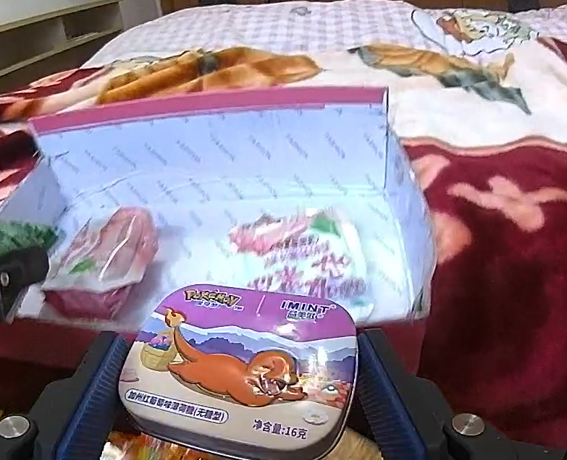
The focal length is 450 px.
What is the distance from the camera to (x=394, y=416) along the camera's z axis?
0.083 meters

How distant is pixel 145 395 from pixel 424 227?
0.553ft

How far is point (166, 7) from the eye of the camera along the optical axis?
10.523ft

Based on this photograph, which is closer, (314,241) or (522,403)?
(522,403)

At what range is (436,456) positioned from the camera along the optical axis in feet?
0.223

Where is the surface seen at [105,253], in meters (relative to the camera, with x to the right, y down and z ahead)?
(-0.104, 0.014, 0.245)

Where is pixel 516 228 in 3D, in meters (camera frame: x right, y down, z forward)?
(0.150, 0.000, 0.258)

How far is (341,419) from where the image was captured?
94 millimetres

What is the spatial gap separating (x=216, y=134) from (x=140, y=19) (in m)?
3.141

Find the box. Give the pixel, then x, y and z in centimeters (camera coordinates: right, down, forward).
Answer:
(214, 164), at (-5.1, -4.8, 32.4)

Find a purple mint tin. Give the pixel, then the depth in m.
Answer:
(243, 374), 0.102 m

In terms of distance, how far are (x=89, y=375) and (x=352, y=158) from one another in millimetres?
252

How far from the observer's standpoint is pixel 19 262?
0.179 metres

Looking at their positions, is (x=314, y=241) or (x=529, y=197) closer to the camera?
(x=314, y=241)

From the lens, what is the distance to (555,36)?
0.756 m

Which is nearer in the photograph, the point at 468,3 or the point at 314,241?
the point at 314,241

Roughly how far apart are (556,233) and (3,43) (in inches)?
68.17

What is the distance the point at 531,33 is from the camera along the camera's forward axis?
0.760 metres

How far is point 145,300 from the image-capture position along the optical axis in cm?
26.2
